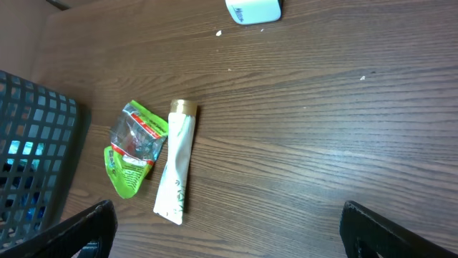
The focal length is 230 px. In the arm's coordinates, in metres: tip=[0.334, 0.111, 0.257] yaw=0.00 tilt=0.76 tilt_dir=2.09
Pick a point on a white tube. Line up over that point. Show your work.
White tube: pixel (169, 204)
Going straight down, the gripper lands at: (308, 188)
Gap right in the picture ≈ -0.229 m
Gap up in the picture ≈ -0.031 m
Picture right, in the arm's axes = (cos(yaw), sin(yaw)) = (cos(0.00), sin(0.00)) = (1.000, 0.000)
Picture up, in the arm's axes = (-sin(yaw), cos(yaw)) = (0.000, 1.000)
Move = gap right · picture right + gap up · picture up = -0.229 · (1.000, 0.000) + (-0.031) · (0.000, 1.000) = (-0.229, -0.031) m
Goal = tip + move = (0.334, 0.111) + (-0.229, -0.031) = (0.105, 0.080) m
Length of the move = √((-0.229)² + (-0.031)²) = 0.231 m
Lined up to begin with (within 0.02 m)? 0.231 ≥ 0.02, so no
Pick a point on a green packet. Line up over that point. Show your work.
Green packet: pixel (139, 133)
Going straight down, the gripper lands at: (308, 188)
Gap right in the picture ≈ -0.309 m
Gap up in the picture ≈ 0.099 m
Picture right, in the arm's axes = (cos(yaw), sin(yaw)) = (cos(0.00), sin(0.00)) = (1.000, 0.000)
Picture up, in the arm's axes = (-sin(yaw), cos(yaw)) = (0.000, 1.000)
Move = gap right · picture right + gap up · picture up = -0.309 · (1.000, 0.000) + 0.099 · (0.000, 1.000) = (-0.309, 0.099) m
Goal = tip + move = (0.334, 0.111) + (-0.309, 0.099) = (0.025, 0.210) m
Length of the move = √((-0.309)² + 0.099²) = 0.324 m
Lined up to begin with (within 0.02 m)? 0.324 ≥ 0.02, so no
